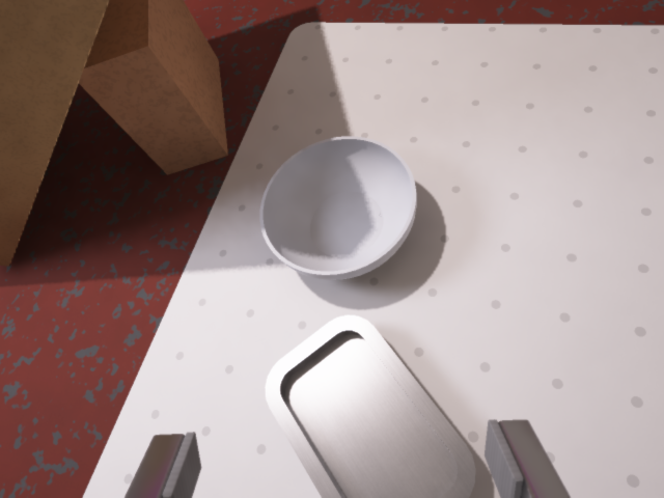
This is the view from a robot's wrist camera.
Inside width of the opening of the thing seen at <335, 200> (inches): 3.3
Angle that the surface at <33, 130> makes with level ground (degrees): 90
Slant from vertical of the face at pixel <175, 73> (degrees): 0
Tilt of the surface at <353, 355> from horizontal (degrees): 0
